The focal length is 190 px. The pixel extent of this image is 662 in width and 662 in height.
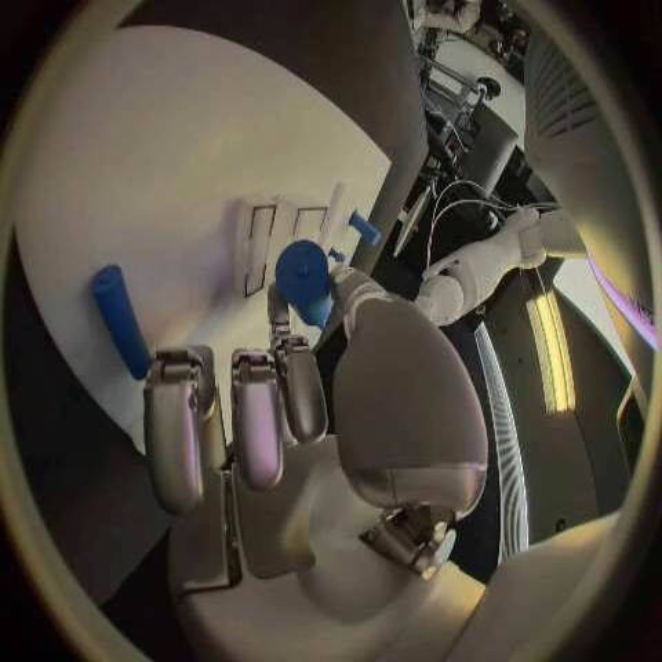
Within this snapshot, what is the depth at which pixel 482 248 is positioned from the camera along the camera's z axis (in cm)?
31.1

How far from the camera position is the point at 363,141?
6.43 inches

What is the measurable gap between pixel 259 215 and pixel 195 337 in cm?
8.3

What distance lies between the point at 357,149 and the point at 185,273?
0.19 meters

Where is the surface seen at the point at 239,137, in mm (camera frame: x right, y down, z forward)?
(-45, -81, 70)

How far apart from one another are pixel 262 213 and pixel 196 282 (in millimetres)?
53

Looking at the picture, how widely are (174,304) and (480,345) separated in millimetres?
3113

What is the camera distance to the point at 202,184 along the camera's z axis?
0.226ft

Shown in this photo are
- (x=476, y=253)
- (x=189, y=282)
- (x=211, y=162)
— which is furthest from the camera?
(x=476, y=253)

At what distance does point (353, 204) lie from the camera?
0.23 m

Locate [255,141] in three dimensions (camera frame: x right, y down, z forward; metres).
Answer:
(-0.040, -0.086, 0.079)

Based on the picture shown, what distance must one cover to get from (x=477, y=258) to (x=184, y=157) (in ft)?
1.55

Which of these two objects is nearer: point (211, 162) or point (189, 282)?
point (211, 162)

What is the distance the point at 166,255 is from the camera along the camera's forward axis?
7.1 cm

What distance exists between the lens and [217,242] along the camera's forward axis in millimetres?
96

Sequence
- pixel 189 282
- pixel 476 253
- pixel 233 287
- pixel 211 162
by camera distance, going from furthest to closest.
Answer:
pixel 476 253, pixel 233 287, pixel 189 282, pixel 211 162

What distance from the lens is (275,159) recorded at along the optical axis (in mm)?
97

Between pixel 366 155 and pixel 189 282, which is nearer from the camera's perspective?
pixel 189 282

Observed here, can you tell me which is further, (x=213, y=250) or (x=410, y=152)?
(x=410, y=152)

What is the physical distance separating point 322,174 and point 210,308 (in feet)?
0.42

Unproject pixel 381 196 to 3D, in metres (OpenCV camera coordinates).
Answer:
(0.108, -0.210, 0.316)

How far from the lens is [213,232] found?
0.295 ft

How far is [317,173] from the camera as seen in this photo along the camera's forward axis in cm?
13.8
